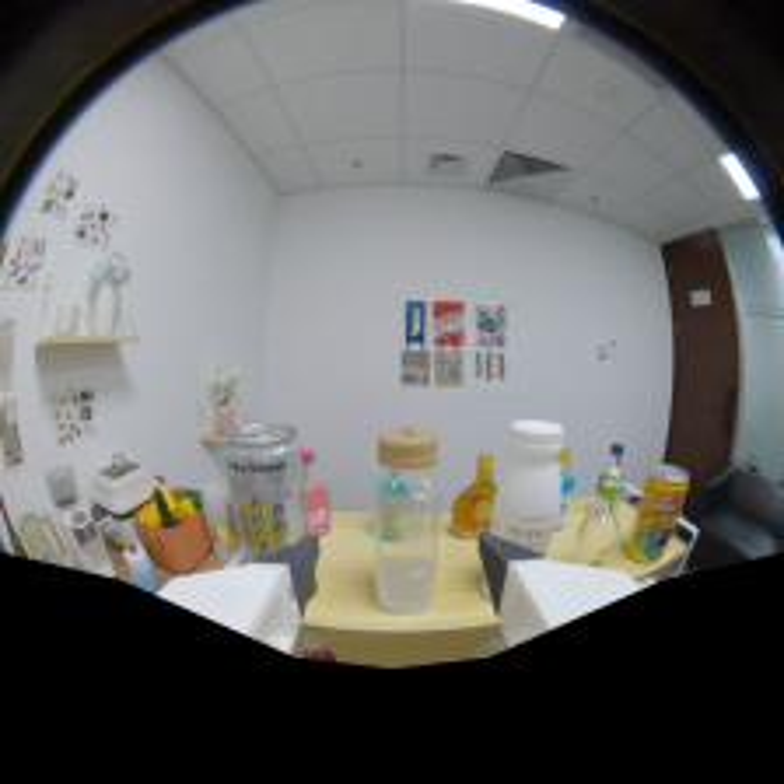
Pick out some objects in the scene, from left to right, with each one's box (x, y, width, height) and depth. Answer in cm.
- brown basket: [133, 511, 81, 63]; 53.6 cm
- silver beverage can: [228, 424, 80, 132]; 17.5 cm
- pink bottle: [301, 448, 31, 88]; 30.5 cm
- clear bottle with tan lid: [374, 427, 67, 185]; 18.6 cm
- amber glass bottle: [452, 455, 45, 84]; 30.0 cm
- white plastic bottle: [490, 420, 74, 136]; 18.4 cm
- clear bottle with green cap: [574, 480, 46, 87]; 19.1 cm

